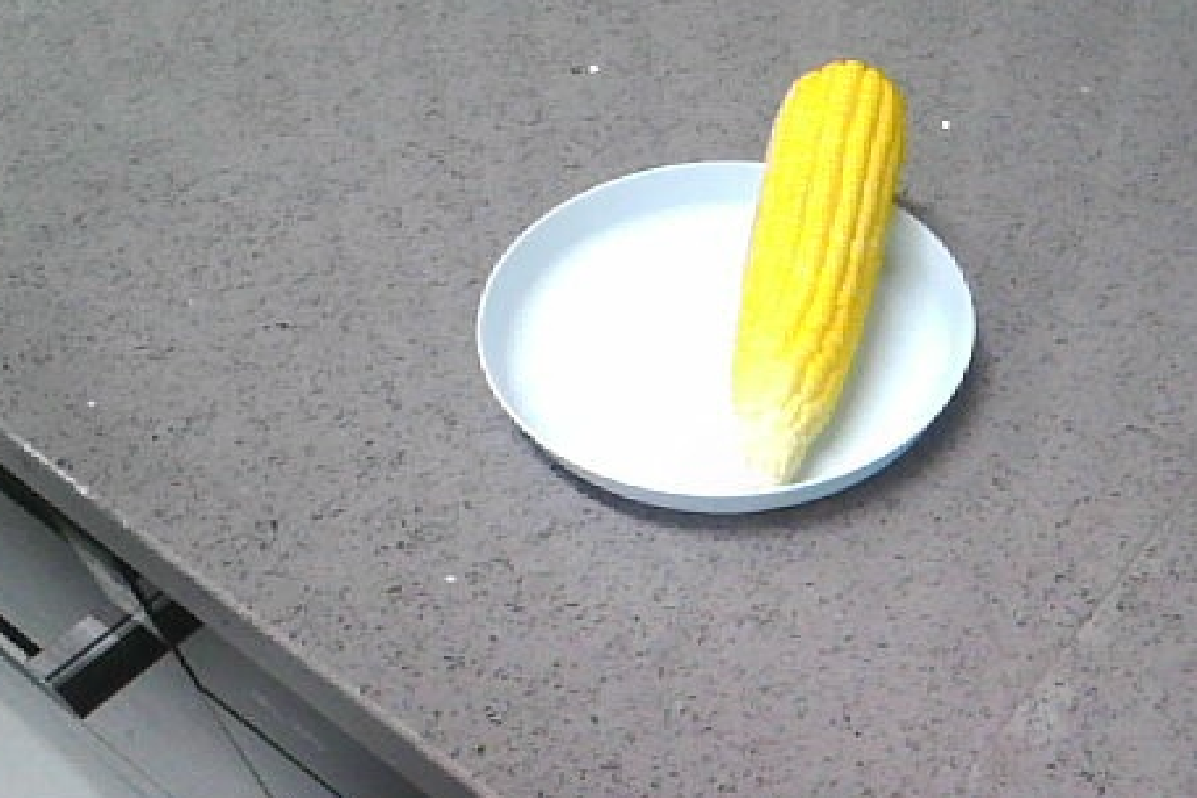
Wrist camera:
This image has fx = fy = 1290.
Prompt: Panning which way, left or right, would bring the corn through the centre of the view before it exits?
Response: right

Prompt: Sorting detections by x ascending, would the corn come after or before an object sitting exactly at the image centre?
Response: after

